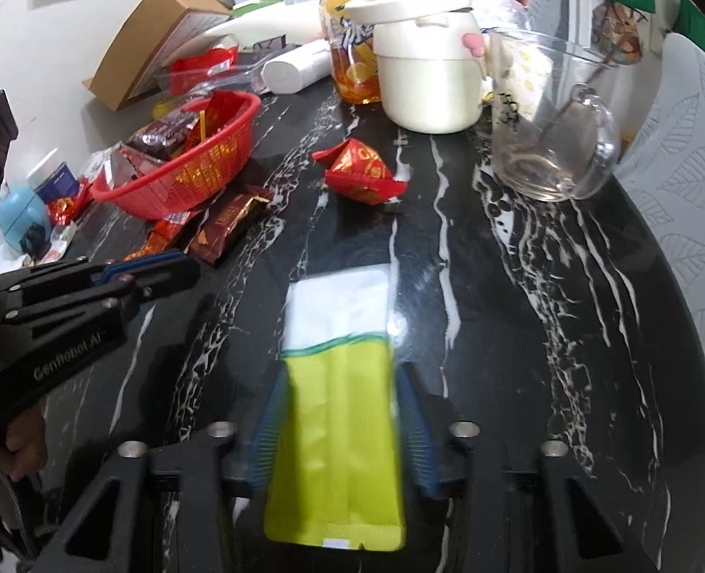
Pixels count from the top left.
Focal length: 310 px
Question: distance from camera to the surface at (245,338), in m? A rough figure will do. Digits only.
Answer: 0.15

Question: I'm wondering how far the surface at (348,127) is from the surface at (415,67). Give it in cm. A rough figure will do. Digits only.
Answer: 10

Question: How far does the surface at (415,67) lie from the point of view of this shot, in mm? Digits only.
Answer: 195

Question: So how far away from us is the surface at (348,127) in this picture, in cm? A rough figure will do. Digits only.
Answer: 29

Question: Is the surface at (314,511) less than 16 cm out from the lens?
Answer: Yes

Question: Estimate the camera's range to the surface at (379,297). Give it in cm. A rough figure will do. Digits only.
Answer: 14

